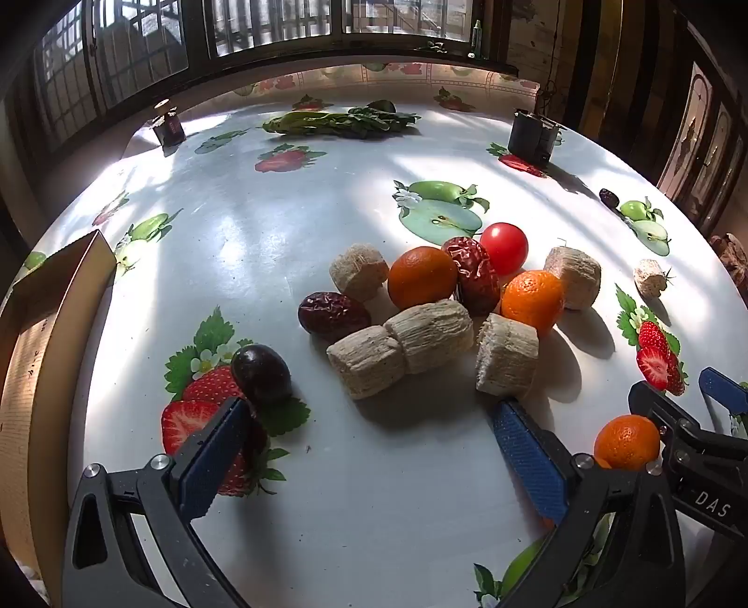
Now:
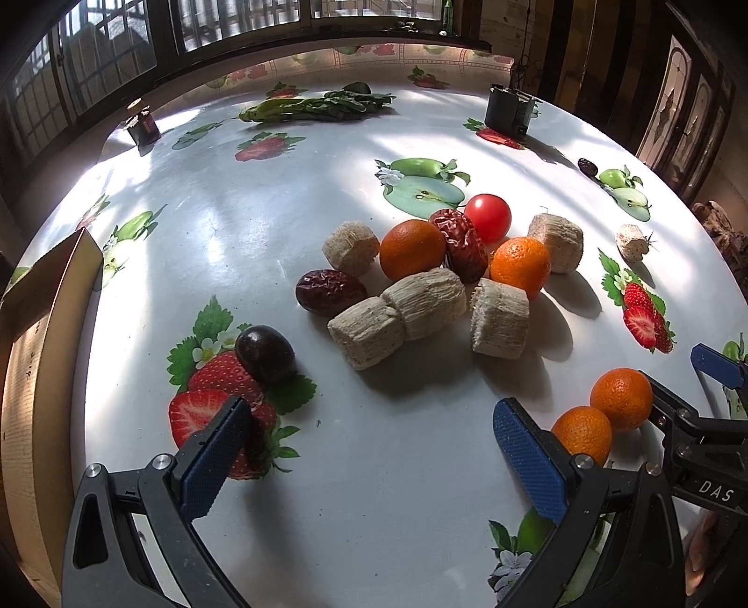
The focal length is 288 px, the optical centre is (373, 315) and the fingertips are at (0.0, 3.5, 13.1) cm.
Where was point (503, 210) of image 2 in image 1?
[520, 240]
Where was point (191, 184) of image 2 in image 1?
[209, 190]
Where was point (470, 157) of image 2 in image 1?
[490, 183]
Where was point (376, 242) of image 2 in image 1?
[385, 267]
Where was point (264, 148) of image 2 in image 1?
[285, 160]
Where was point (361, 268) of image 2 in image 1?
[368, 293]
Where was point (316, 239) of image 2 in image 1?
[326, 259]
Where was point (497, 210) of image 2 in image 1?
[513, 240]
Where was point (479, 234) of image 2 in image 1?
[493, 265]
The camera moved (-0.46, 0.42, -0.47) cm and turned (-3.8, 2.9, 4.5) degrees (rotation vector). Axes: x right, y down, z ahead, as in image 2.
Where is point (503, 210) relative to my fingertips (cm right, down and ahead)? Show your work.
Same point in image 1: (520, 240)
Lens distortion: too large to triangulate
Estimated depth ≈ 14.9 cm
Right of the camera ≈ 7.7 cm
Down from the camera ≈ -6.2 cm
From the fingertips = (right, down, depth) − fingertips = (7.7, -6.2, 14.9) − (0.0, 3.5, 13.1) = (7.7, -9.7, 1.8) cm
Between the fingers? no
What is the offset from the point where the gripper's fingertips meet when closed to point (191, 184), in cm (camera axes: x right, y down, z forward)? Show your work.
Same point in image 1: (209, 190)
Lens distortion: too large to triangulate
Estimated depth ≈ 21.8 cm
Right of the camera ≈ -17.7 cm
Down from the camera ≈ -12.8 cm
From the fingertips = (right, down, depth) − fingertips = (-17.7, -12.8, 21.8) − (0.0, 3.5, 13.1) = (-17.7, -16.3, 8.7) cm
Between the fingers? no
